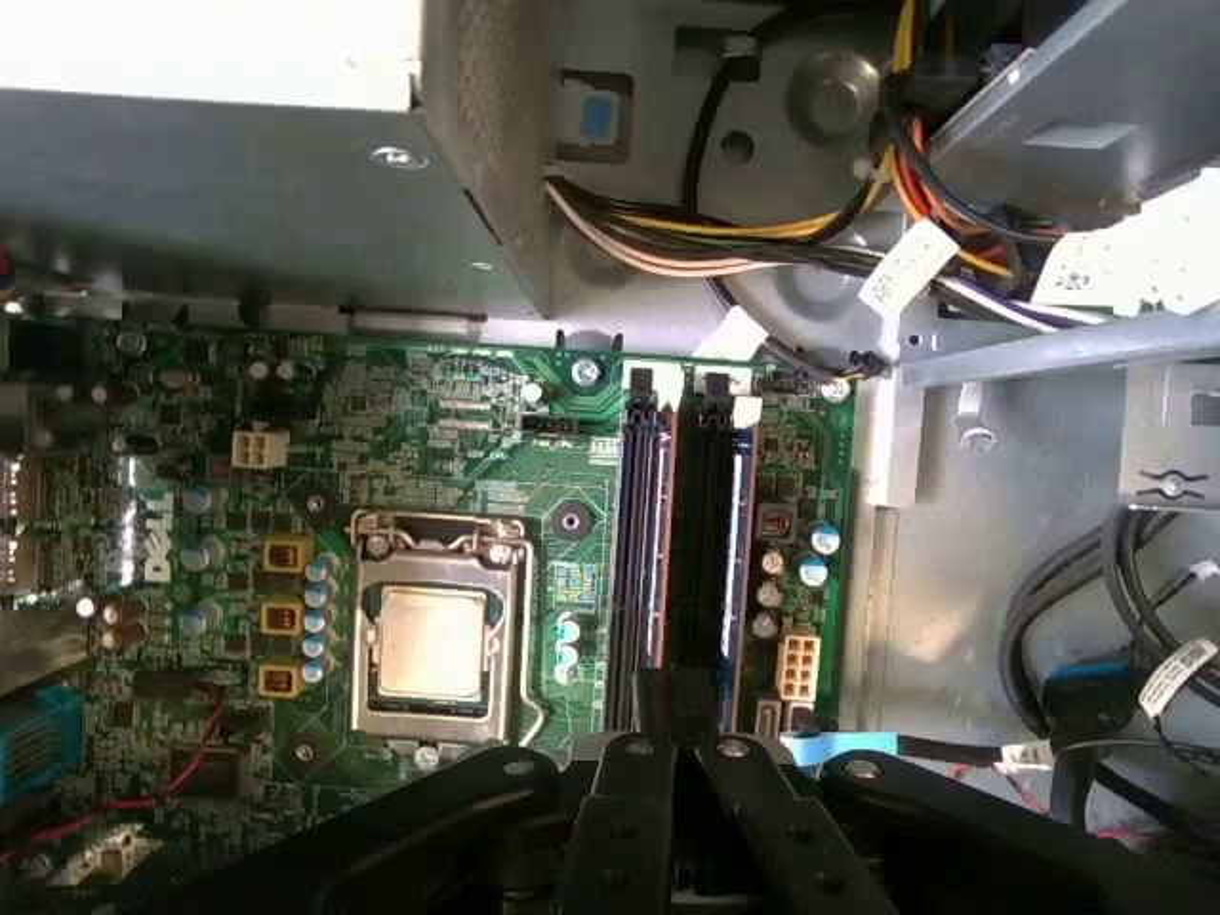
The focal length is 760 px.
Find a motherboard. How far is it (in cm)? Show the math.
Position in the image: (345, 561)
Edges: (75, 614), (841, 614)
Size in pixels = 841 - 75 = 766 px
True size ≈ 22.3 cm
Depth = focal length * true size / size in pixels = 760 * 22.3 / 766 = 22.1 cm
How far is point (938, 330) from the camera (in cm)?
22.1
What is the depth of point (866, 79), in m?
0.225
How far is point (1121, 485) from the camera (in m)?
0.176
